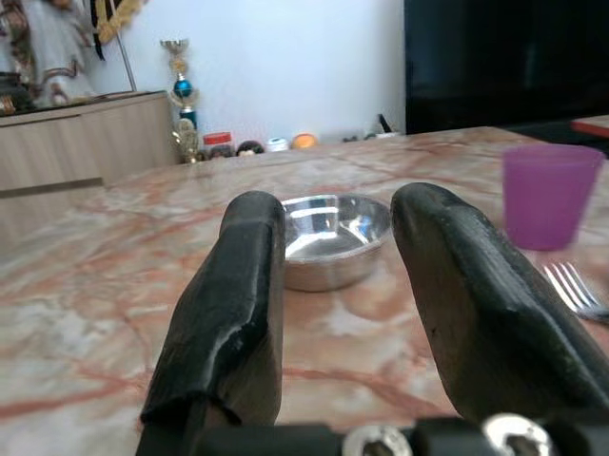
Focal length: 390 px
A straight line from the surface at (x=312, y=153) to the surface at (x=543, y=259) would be 55.7 centimetres long.
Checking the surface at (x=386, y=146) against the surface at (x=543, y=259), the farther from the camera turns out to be the surface at (x=386, y=146).
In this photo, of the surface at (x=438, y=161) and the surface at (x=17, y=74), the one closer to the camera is the surface at (x=438, y=161).
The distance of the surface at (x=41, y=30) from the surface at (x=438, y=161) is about 114.6 centimetres.
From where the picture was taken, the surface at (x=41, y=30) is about 108.2 centimetres away.
